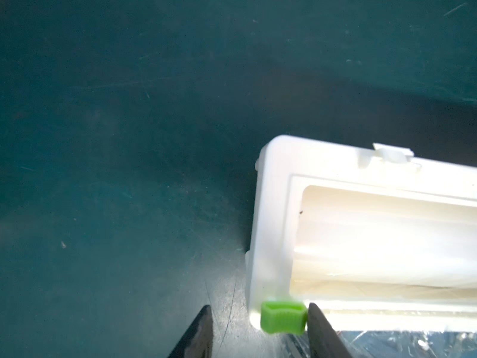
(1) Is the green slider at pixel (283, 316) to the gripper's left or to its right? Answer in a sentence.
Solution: Relative to the end effector, the green slider at pixel (283, 316) falls on the right.
